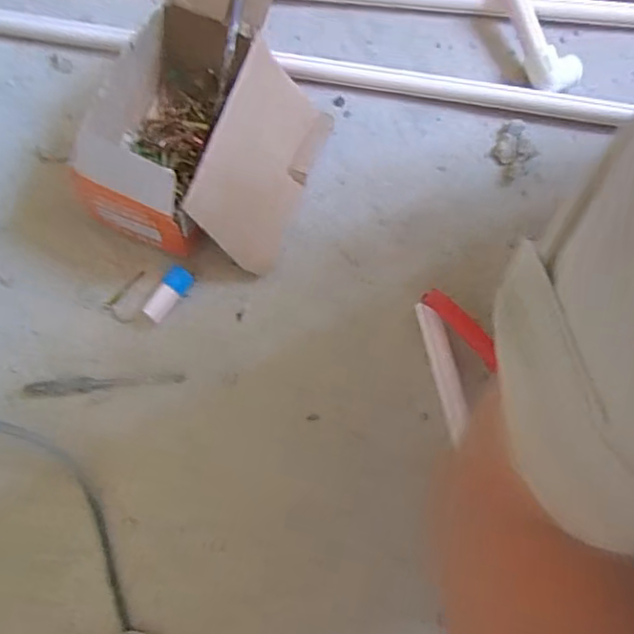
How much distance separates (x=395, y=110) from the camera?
592 mm

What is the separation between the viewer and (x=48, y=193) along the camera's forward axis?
0.546 m

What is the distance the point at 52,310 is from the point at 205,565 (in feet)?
0.855

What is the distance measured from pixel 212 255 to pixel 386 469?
0.789 feet

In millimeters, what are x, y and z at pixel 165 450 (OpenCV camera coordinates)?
(-129, 114, 488)

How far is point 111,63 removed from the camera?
1.911 ft

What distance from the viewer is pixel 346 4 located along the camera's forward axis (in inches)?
23.99

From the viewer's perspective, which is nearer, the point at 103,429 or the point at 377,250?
the point at 103,429

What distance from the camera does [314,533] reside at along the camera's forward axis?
0.479 metres

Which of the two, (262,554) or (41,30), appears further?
(41,30)

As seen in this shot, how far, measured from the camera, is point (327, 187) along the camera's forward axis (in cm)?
55.9

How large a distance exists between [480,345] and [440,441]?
0.089m

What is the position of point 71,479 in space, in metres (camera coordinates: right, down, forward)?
(-0.207, 0.137, 0.477)

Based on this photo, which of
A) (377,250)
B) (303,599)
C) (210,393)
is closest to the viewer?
(303,599)

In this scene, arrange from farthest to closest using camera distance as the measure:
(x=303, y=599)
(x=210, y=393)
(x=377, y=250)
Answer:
1. (x=377, y=250)
2. (x=210, y=393)
3. (x=303, y=599)

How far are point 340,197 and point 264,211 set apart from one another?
0.079 m

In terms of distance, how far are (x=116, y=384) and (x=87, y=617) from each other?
0.622 feet

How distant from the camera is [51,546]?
1.521ft

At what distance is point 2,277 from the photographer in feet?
1.705

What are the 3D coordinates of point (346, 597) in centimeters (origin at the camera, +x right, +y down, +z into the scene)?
(2.3, 22.5, 46.2)

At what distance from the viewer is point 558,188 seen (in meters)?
0.573

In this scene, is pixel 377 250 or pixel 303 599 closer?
pixel 303 599

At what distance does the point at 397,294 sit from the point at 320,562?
0.797 ft
